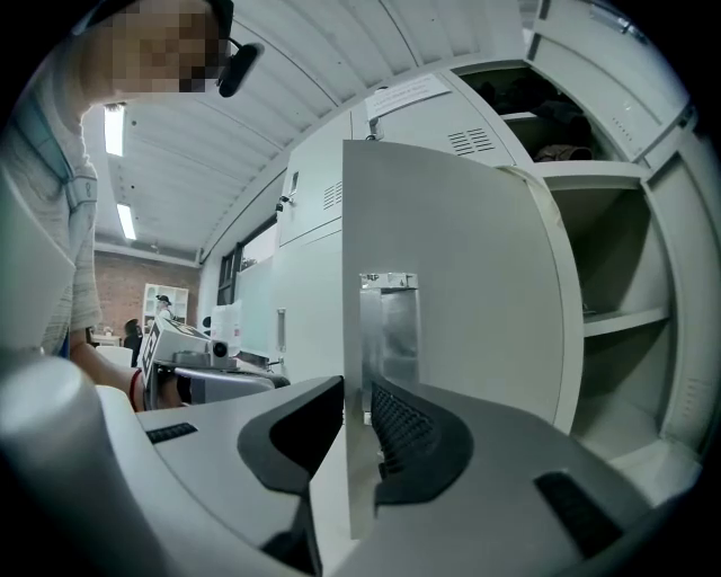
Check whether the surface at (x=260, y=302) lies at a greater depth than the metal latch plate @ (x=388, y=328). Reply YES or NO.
YES
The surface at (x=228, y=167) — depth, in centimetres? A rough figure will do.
142
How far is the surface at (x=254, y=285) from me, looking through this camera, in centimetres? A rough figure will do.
225
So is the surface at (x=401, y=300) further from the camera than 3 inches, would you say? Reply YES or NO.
YES
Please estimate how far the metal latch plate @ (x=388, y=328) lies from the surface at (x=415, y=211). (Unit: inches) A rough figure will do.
4
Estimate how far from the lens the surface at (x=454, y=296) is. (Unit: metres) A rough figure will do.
0.12
